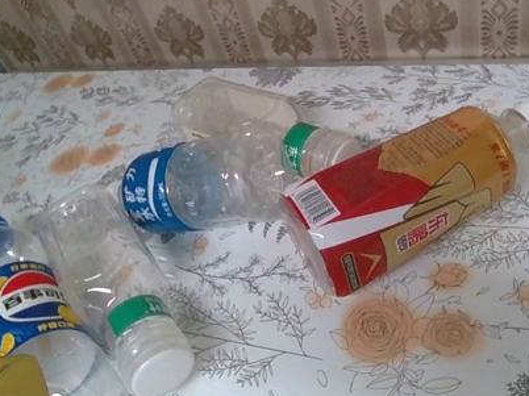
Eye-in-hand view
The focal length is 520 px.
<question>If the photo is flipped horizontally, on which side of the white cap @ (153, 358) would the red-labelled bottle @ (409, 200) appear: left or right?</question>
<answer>left</answer>
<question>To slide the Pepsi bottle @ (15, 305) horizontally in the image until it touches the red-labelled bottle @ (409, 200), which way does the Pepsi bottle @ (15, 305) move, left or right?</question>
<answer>right</answer>
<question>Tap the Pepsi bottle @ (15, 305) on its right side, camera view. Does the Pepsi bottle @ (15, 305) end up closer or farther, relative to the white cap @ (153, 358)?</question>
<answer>farther</answer>
